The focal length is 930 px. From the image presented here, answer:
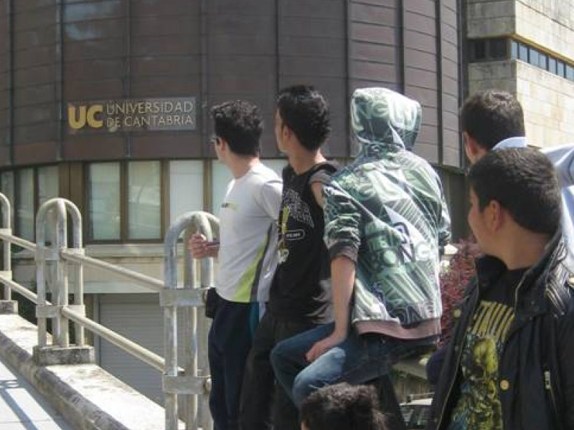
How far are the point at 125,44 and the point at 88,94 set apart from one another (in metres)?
1.47

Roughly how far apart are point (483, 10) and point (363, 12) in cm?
632

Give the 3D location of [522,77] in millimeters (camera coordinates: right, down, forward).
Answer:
(6786, -3956, 26806)

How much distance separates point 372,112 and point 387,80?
19221 mm

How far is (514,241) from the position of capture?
2115mm

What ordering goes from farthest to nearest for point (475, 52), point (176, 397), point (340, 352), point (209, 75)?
point (475, 52), point (209, 75), point (176, 397), point (340, 352)

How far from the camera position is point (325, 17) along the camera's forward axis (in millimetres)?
20999

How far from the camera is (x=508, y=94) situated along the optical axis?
310cm

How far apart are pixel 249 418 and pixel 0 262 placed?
17.3 m

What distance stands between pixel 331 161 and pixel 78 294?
404 centimetres

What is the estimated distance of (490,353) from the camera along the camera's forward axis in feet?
7.25

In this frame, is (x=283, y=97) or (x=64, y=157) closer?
(x=283, y=97)

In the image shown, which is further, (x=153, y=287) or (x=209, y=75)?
(x=209, y=75)

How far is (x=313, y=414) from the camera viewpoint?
2.58 meters

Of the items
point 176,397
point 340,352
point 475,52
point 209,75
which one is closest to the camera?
point 340,352

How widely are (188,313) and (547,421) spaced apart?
108 inches

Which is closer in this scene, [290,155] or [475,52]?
[290,155]

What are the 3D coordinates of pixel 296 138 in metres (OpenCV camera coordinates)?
(0.03, -0.27, 3.33)

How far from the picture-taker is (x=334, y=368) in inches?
112

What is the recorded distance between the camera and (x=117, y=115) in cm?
2093

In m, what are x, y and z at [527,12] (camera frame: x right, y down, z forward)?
(7.04, -5.95, 27.33)

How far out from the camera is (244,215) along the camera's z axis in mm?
3803

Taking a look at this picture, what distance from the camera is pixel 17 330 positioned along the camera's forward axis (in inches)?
322
